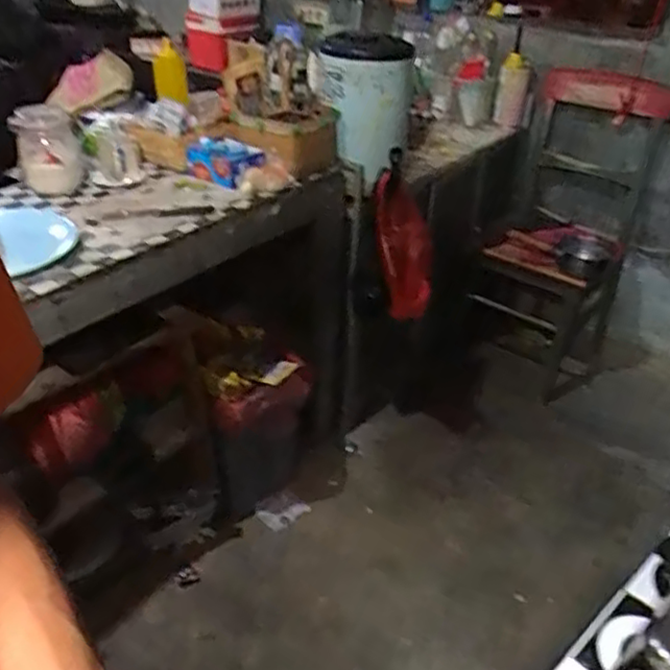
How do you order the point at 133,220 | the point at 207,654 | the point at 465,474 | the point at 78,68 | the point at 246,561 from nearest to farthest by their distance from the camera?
the point at 133,220, the point at 207,654, the point at 246,561, the point at 465,474, the point at 78,68

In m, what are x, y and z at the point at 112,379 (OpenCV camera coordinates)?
(-0.433, 0.086, 1.311)

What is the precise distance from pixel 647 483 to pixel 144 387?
1301 millimetres

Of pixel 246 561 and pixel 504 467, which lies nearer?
pixel 246 561

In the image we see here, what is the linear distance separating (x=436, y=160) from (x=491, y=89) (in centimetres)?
21.2

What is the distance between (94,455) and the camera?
140.3cm

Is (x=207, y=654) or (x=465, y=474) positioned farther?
(x=465, y=474)

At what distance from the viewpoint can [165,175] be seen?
51.93 inches

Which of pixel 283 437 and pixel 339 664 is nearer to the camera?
pixel 339 664

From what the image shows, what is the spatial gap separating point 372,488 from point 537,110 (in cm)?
104.4

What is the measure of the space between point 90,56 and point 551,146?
1.42 m

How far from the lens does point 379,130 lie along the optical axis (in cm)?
129.7

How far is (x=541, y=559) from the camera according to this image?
1546 millimetres

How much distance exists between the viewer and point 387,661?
1.38 meters

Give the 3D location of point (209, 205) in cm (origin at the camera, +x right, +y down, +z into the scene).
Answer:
(-22.6, -23.3, 121.0)

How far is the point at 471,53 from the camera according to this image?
157.9cm

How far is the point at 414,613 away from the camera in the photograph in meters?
1.46

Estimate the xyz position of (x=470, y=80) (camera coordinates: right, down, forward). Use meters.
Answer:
(0.336, -0.631, 1.676)

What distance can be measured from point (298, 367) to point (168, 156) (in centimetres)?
51.1

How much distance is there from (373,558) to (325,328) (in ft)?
1.78

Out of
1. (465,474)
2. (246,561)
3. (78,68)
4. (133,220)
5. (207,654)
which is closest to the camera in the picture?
(133,220)

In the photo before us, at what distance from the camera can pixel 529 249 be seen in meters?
1.74

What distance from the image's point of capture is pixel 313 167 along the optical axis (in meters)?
1.31
